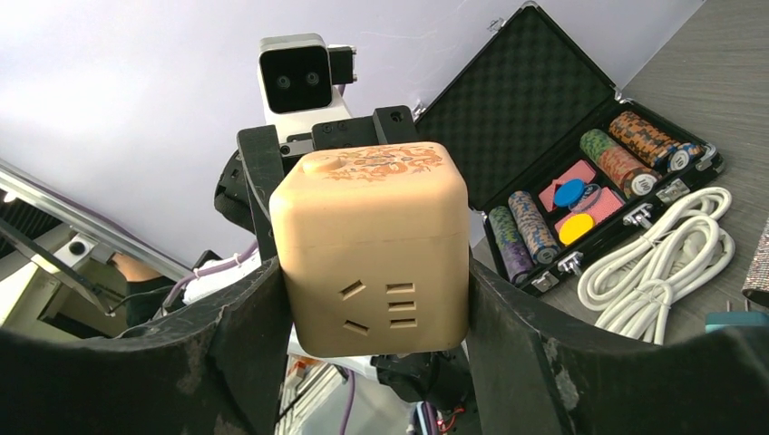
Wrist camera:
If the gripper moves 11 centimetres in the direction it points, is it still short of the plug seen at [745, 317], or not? No
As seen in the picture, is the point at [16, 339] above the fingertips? No
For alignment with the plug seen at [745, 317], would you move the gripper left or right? Right
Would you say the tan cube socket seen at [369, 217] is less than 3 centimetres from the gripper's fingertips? No
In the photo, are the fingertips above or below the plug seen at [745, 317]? Above
